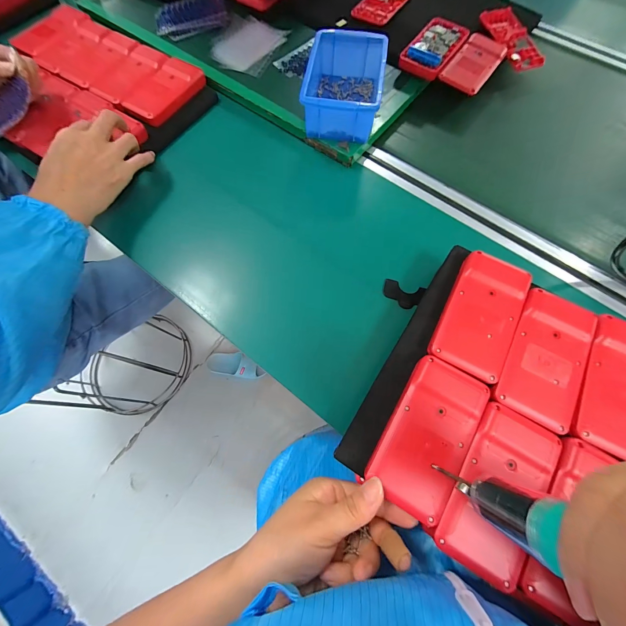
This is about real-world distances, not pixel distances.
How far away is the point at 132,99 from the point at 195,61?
4.58 inches

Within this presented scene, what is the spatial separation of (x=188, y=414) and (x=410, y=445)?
945 mm

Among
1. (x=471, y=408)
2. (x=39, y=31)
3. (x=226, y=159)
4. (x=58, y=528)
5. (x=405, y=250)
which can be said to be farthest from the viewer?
(x=58, y=528)

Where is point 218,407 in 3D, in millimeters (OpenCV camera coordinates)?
(-342, 341, 981)

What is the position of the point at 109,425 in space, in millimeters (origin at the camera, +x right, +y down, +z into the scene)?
(-746, 413, 992)

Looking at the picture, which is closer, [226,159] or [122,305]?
[226,159]

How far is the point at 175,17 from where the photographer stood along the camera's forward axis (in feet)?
1.52

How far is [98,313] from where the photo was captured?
1.565ft

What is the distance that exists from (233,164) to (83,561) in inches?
49.80

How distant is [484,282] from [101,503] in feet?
4.13

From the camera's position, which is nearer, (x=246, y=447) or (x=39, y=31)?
(x=39, y=31)

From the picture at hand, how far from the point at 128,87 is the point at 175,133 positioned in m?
0.10

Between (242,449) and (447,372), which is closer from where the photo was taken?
(447,372)

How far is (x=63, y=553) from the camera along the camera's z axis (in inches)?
33.97

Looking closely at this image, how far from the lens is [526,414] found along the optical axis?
0.23 meters

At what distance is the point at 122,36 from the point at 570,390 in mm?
765

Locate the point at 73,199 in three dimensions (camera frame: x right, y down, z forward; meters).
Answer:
(-0.254, -0.121, 0.288)

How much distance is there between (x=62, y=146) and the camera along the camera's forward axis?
0.951 ft

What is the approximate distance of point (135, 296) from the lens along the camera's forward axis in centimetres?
52.0

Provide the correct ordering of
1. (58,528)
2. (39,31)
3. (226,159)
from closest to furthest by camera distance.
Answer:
(226,159)
(39,31)
(58,528)

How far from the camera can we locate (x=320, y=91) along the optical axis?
398 mm

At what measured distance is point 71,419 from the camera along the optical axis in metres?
1.02

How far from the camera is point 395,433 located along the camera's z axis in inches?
8.85
